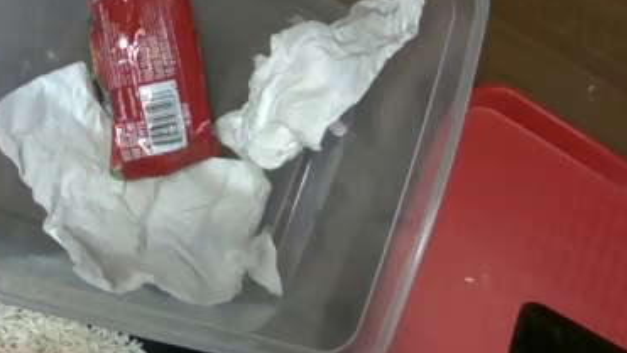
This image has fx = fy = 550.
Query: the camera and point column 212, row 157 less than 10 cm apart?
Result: No.
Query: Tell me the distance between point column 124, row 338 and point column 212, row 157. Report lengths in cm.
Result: Around 10.4 cm, point to point.
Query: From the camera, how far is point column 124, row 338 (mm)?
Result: Maybe 278 mm.
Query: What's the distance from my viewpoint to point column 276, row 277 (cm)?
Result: Approximately 28.7 cm.
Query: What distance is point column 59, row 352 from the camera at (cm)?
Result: It's 26.1 cm away.
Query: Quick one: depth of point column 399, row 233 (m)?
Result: Somewhere near 0.242 m.
